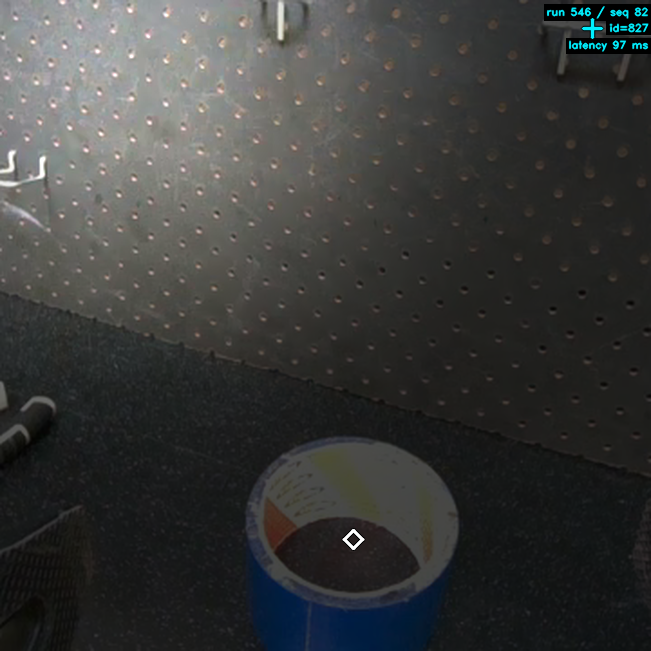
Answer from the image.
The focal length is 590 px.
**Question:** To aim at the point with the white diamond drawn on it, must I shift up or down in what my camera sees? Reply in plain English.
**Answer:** As shown by the wrist cam, the gripper reaches the point with the white diamond drawn on it in aim by moving down.

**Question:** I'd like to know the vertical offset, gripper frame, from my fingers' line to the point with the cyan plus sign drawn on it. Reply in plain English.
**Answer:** In the end effector frame, the vertical misalignment between the approach axis and the point with the cyan plus sign drawn on it is 6.8 centimetres up.

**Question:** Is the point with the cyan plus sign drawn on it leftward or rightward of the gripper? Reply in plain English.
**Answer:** In this image, the point with the cyan plus sign drawn on it sits on the gripper's right.

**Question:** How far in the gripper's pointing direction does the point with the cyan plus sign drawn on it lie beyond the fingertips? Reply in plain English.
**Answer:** Along the tool axis, the point with the cyan plus sign drawn on it sits beyond the tool tip by 24.8 centimetres.

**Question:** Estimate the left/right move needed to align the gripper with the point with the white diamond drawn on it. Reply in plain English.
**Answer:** The sideways correction needed to align the end effector with the point with the white diamond drawn on it is 0.9 centimetres left.

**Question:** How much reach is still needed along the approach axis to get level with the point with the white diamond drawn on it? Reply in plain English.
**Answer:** The forward offset of the point with the white diamond drawn on it from the gripper's fingertips along the tool axis is 13.9 centimetres.

